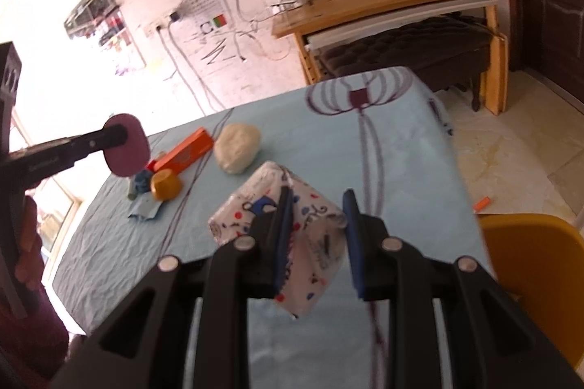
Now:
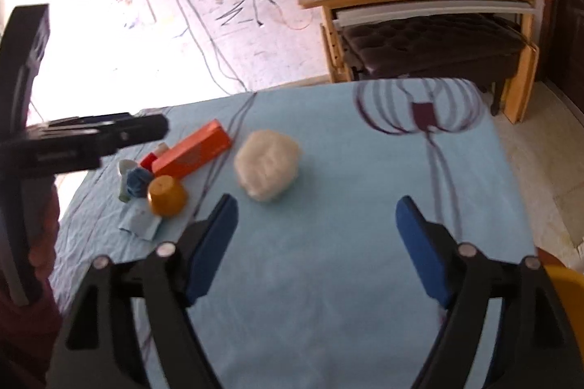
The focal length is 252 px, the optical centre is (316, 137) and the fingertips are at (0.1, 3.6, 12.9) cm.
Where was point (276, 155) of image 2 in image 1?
[242, 137]
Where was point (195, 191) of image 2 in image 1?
[188, 180]
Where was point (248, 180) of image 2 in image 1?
[223, 157]
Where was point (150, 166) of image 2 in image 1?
[153, 168]
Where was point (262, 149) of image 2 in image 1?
[232, 134]
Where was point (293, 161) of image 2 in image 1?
[254, 140]
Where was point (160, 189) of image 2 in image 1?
[161, 178]
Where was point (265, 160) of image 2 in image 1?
[234, 141]
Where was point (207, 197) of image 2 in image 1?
[196, 181]
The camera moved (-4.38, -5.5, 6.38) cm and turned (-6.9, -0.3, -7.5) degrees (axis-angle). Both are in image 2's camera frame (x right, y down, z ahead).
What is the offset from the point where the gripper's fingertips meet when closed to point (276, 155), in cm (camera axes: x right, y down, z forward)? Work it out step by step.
Match in image 1: (242, 137)
Lens distortion: small
With the camera's turn undone = (242, 137) rotated by (6.9, 0.3, 7.5) degrees = (245, 97)
Disparity in y = 97 - 155 = -58 px
Pixels from centre = 97 - 137 = -40 px
Depth = (focal length × move down - pixels from centre × move ahead) / disparity = (252 × (-5.5) - (-40) × 6.38) / (-58) = (-1386 - (-255.2)) / (-58) = -1130.8 / (-58) = 19.5 cm
Right of the camera = (x - centre x) × depth / focal length = (276 - 316) × 19.5 / 252 = -3.1 cm
Down from the camera = (y - centre y) × depth / focal length = (155 - 137) × 19.5 / 252 = 1.4 cm
From the fingertips = (right, down, depth) - fingertips = (-3.1, 1.4, 19.5) - (0.1, 3.6, 12.9) = (-3.2, -2.2, 6.6) cm
Would the fingertips close on that exact spot? no
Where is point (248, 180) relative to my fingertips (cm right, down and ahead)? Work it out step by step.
Match in image 1: (223, 157)
Lens distortion: small
With the camera's turn undone = (223, 157) rotated by (6.9, 0.3, 7.5) degrees = (225, 114)
Disparity in y = 114 - 180 = -66 px
Pixels from centre = 114 - 137 = -23 px
Depth = (focal length × move down - pixels from centre × move ahead) / disparity = (252 × (-5.5) - (-23) × 6.38) / (-66) = (-1386 - (-146.74)) / (-66) = -1239.26 / (-66) = 18.8 cm
Right of the camera ≈ -5.3 cm
Down from the camera ≈ 3.3 cm
From the fingertips = (right, down, depth) - fingertips = (-5.3, 3.3, 18.8) - (0.1, 3.6, 12.9) = (-5.4, -0.3, 5.9) cm
Would the fingertips close on that exact spot? no
